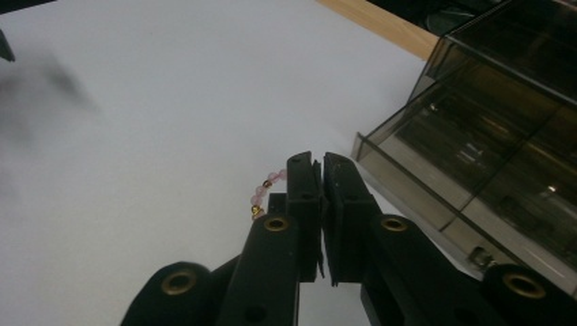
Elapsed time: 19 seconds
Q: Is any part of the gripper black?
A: Yes, it is.
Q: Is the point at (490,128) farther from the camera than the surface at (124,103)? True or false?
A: false
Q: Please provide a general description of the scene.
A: A black gripper with brass-coloured fasteners extends over a pale, flat surface. A partly hidden string of pink and gold-coloured beads lies beyond its jaws, and a transparent, smoky-tinted container stands to the right. A strip of light brown, wood-like material is visible near the top.
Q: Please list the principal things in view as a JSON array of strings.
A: ["black gripper", "string of pink and gold-coloured beads", "transparent tinted container", "pale flat surface", "light brown wood-like strip"]
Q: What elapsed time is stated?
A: The stated elapsed time is 19 seconds.
